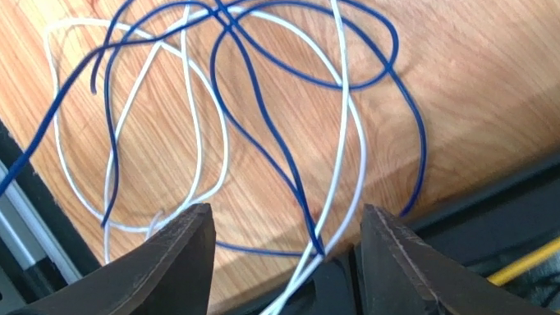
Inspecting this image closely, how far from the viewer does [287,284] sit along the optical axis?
0.659 ft

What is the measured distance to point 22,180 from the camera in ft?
0.912

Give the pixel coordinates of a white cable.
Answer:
(362, 162)

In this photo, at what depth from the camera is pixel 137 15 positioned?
0.729 feet

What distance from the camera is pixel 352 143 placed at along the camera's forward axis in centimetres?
20.3

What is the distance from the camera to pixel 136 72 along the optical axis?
0.754 ft

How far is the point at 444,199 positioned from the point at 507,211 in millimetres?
43

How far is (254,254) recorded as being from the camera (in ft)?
0.767

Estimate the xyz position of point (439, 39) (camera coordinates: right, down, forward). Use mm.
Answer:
(55, -41, 181)

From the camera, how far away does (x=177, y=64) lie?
22.1cm

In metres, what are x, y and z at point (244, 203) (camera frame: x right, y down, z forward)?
(-0.015, 0.020, 0.228)

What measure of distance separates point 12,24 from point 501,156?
0.221 metres

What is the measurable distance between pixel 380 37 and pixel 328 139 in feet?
0.143

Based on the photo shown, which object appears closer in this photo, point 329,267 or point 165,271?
point 165,271

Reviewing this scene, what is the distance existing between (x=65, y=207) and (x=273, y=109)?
128 mm

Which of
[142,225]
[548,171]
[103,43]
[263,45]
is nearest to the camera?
[548,171]

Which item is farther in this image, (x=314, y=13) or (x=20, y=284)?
(x=20, y=284)

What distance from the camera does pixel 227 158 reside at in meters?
0.213
